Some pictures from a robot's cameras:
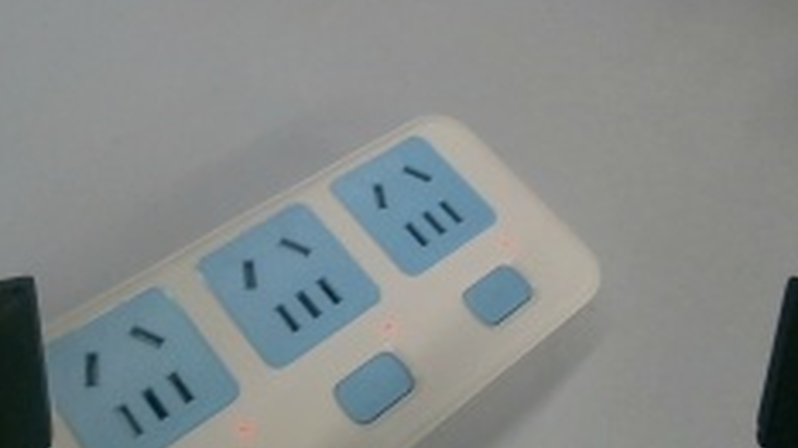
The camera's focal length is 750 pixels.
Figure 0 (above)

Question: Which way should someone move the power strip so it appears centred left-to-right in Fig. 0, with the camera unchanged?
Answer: Right

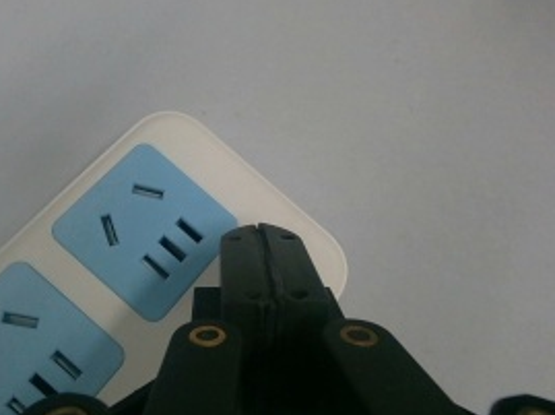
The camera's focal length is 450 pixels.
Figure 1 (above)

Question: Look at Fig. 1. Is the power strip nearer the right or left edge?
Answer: Left

